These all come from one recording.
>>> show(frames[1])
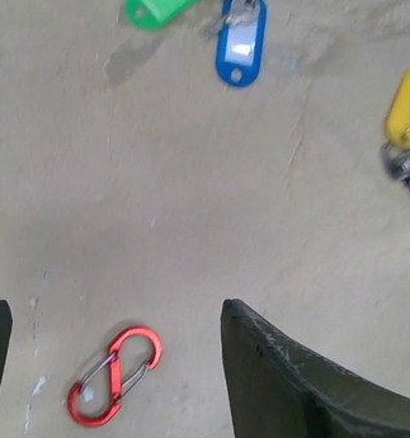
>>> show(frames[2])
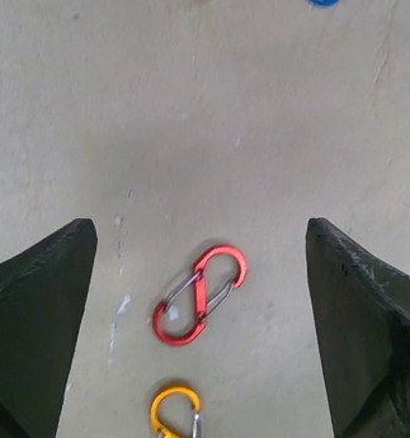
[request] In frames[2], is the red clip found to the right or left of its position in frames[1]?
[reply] right
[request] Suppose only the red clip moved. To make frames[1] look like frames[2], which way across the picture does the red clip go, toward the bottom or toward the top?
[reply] toward the top
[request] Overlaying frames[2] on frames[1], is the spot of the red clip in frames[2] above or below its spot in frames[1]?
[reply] above
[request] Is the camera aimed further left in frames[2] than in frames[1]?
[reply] yes
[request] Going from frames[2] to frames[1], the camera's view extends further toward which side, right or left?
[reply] right
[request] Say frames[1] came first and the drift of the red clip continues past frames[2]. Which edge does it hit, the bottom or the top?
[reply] the top
